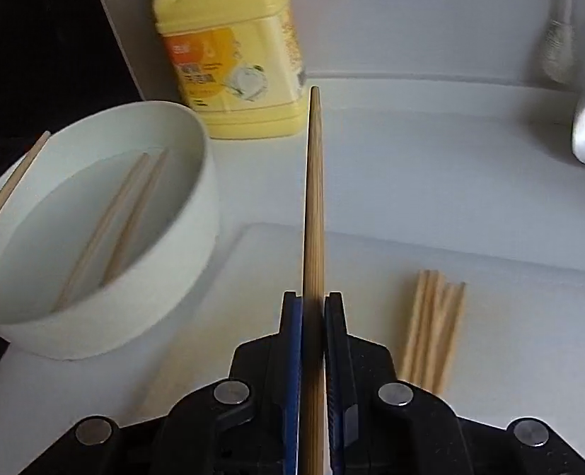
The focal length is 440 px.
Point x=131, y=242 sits 372 mm from the camera.
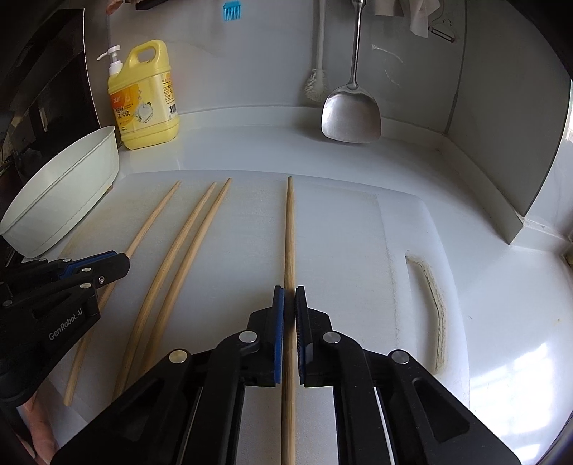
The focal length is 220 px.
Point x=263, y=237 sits 165 mm from the camera.
